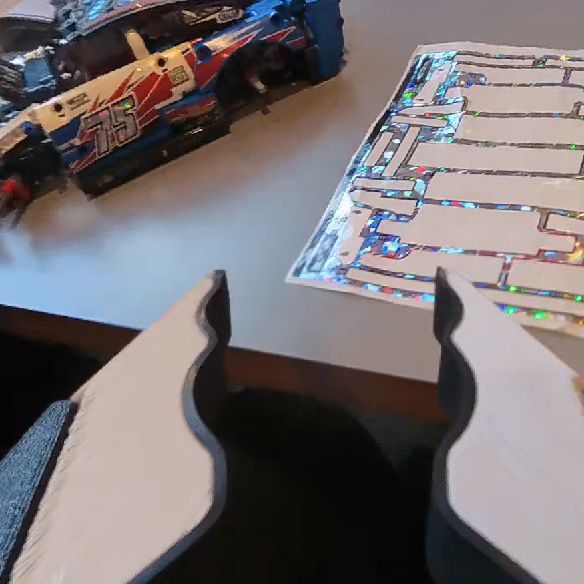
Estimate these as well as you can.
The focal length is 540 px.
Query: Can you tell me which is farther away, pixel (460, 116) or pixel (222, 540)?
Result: Pixel (460, 116)
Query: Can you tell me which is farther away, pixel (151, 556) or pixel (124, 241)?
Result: Pixel (124, 241)
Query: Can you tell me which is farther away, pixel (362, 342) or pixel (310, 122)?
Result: Pixel (310, 122)
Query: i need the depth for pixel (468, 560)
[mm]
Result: 66 millimetres
